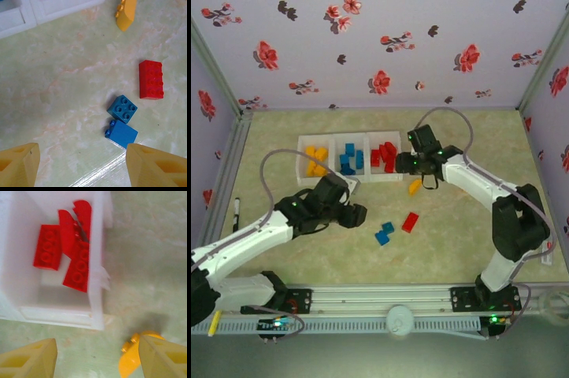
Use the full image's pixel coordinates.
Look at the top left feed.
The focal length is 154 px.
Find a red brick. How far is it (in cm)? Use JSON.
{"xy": [151, 80], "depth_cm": 24.9}
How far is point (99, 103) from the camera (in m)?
0.243
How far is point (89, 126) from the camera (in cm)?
23.3
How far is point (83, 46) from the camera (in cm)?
25.6
